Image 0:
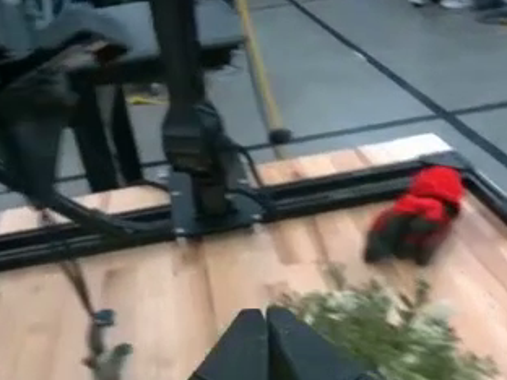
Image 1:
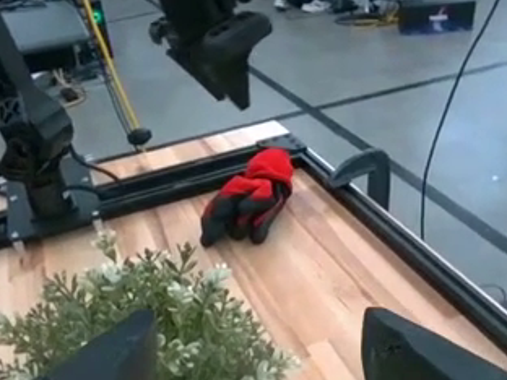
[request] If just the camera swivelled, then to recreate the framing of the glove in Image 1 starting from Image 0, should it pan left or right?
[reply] right
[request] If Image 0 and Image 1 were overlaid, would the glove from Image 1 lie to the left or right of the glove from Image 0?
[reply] left
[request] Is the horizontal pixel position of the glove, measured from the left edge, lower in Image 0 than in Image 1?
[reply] no
